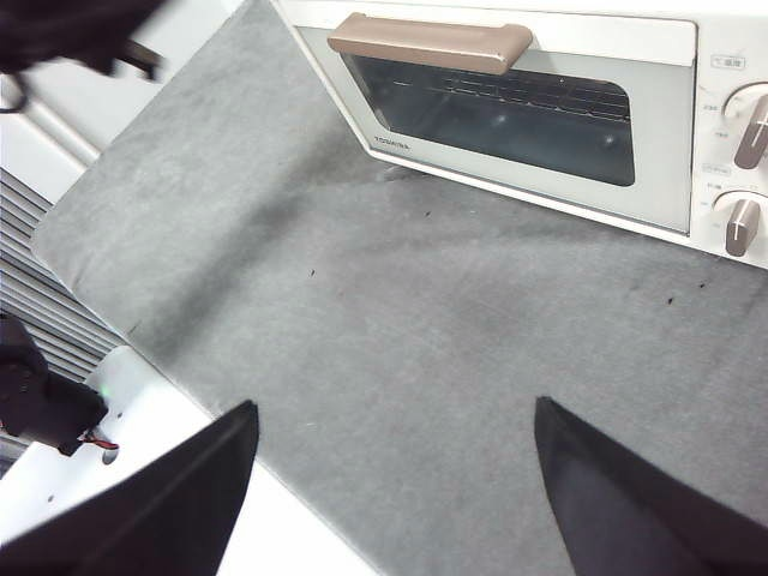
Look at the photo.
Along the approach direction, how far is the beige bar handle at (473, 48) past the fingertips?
~21.5cm
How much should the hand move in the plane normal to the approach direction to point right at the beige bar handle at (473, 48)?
Right by 4.2cm / up by 8.6cm
